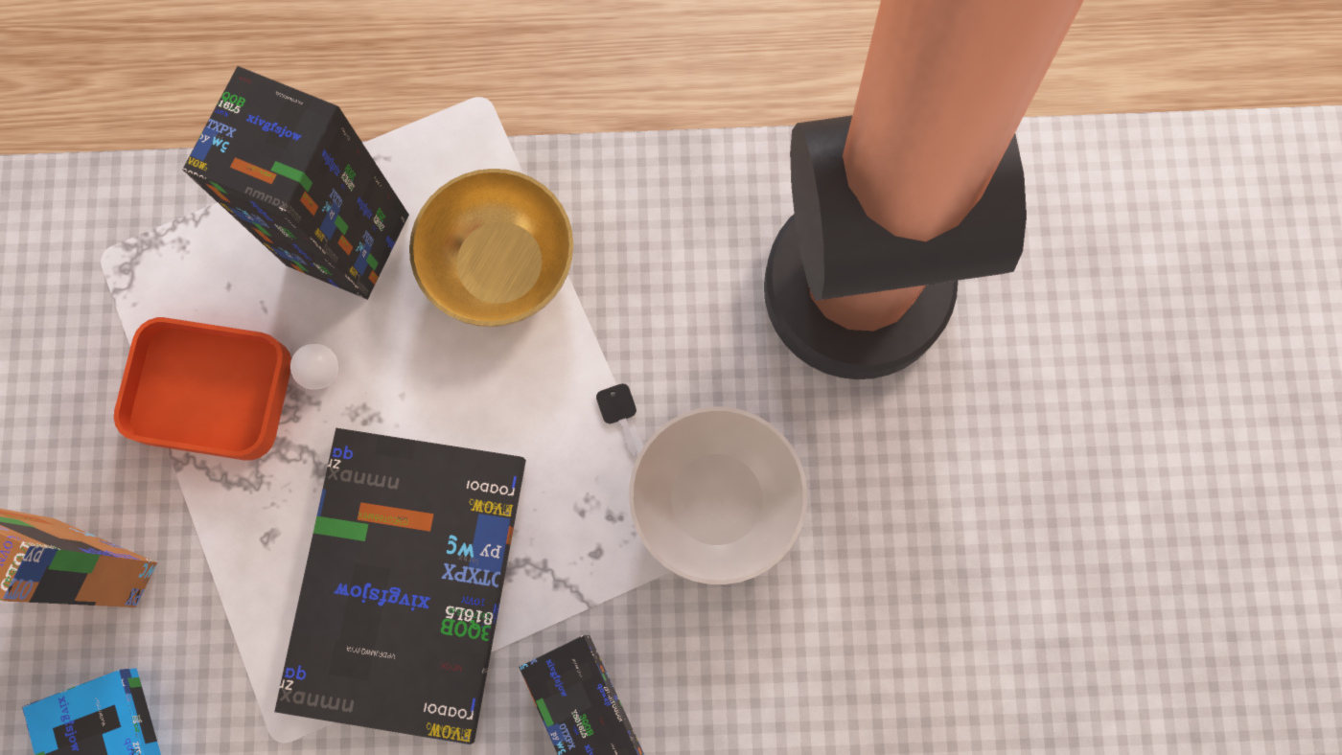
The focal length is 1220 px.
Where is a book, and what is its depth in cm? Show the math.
Position in the image: (402, 586)
Edges: (374, 728), (426, 441)
Size in the image = √((426 − 374)² + (728 − 441)²) = 292 px
Physical size ≈ 20.1 cm
Depth = focal length × physical size / size in the image = 1220 × 20.1 / 292 = 84.0 cm
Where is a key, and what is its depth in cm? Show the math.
Position in the image: (618, 409)
Edges: (611, 387), (633, 455)
Size in the image = √((633 − 611)² + (455 − 387)²) = 71 px
Physical size ≈ 5.2 cm
Depth = focal length × physical size / size in the image = 1220 × 5.2 / 71 = 89.4 cm
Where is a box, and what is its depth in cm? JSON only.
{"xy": [298, 181], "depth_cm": 72.9}
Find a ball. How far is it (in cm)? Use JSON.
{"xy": [314, 366], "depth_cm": 87.5}
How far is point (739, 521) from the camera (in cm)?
87.8
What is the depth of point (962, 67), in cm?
50.9
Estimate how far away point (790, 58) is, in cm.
192.5
